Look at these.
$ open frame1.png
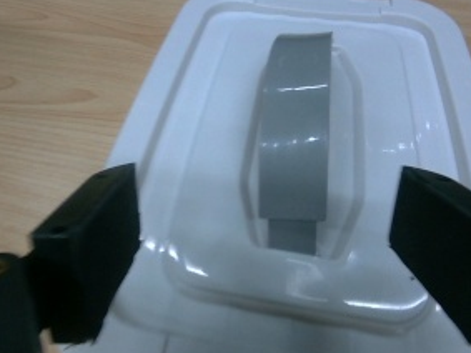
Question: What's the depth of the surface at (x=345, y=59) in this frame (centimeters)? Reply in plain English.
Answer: 21.3cm from the camera.

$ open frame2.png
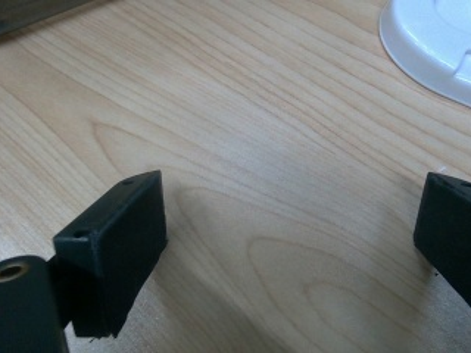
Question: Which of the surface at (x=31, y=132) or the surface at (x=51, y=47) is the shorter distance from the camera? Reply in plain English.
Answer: The surface at (x=31, y=132) is nearer.

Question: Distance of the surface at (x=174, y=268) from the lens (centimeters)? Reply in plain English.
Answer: Somewhere near 9.8cm.

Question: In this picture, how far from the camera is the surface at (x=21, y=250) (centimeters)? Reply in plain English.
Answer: 10.5cm from the camera.

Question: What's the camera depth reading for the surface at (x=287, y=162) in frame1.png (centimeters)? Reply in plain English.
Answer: Depth: 12.9cm.

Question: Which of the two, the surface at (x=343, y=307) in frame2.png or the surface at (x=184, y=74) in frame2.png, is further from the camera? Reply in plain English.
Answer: I'd go with the surface at (x=184, y=74) in frame2.png.

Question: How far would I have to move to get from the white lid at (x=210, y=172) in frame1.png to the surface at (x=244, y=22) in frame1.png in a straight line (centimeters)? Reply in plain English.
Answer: Around 12.0cm, point to point.

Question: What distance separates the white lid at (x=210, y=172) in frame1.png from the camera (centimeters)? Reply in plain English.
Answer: It's 16.9cm away.

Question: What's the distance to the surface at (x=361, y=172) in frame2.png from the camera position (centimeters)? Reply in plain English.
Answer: Estimated at 10.9cm.

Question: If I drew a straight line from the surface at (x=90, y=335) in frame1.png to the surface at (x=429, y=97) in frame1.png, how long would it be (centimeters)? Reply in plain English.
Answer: 19.7cm or so.

